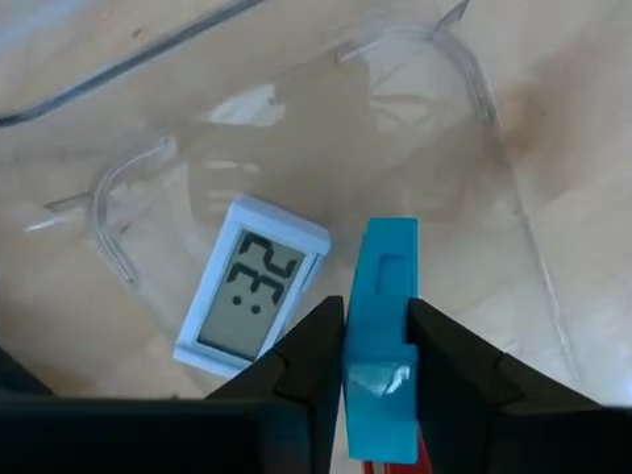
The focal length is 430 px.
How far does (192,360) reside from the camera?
0.151m

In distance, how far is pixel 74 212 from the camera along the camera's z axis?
15.4 centimetres

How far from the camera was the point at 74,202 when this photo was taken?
15.2 cm

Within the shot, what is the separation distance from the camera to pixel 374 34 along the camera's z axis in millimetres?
136

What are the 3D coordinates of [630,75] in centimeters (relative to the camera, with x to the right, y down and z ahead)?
(10.7, -5.5, 14.0)

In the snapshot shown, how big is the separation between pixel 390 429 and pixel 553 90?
0.405ft

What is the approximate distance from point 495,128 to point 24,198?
0.544ft

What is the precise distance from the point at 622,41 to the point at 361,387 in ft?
0.466

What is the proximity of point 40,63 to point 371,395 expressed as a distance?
0.142m

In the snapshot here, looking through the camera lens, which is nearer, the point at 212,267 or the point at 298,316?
the point at 212,267

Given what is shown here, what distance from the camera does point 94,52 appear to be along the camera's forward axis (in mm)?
137

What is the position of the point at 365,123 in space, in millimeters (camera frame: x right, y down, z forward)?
(17, -39, 144)

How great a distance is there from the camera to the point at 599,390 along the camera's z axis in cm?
18.1

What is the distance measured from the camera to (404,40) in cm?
13.6

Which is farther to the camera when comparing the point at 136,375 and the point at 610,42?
the point at 136,375

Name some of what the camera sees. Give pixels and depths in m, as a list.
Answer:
- small pale-blue rectangle [252,296]: 0.147 m

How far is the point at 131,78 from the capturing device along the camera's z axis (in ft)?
0.458

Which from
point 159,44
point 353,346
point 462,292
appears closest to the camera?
point 353,346
